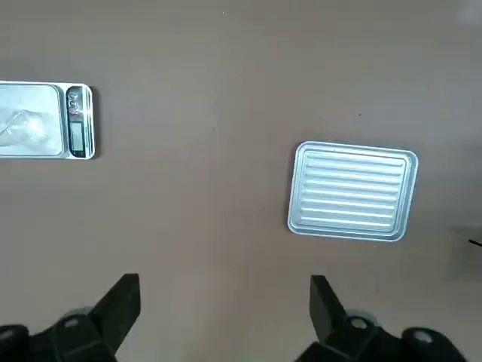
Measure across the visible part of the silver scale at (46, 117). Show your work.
Actual size ≈ 14.8 cm
Edge pixels: (46, 158), (48, 83)
Size in the image = √((48 - 46)² + (158 - 83)²) = 75 px
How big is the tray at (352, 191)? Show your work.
Actual size ≈ 25.7 cm
Edge pixels: (292, 186), (411, 198)
Size in the image = √((411 - 292)² + (198 - 186)²) = 120 px
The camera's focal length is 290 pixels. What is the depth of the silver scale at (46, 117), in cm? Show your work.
Distance = focal length × actual size / size in the image = 290 × 14.8 / 75 = 57.2 cm
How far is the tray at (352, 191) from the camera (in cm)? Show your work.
Distance = focal length × actual size / size in the image = 290 × 25.7 / 120 = 62.1 cm
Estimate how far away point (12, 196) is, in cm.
62.4
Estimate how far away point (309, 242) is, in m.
0.643
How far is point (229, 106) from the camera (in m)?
0.593
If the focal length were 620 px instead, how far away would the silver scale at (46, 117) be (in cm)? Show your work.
Distance = focal length × actual size / size in the image = 620 × 14.8 / 75 = 122.3 cm
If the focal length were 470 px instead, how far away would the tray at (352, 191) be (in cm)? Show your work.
Distance = focal length × actual size / size in the image = 470 × 25.7 / 120 = 100.7 cm
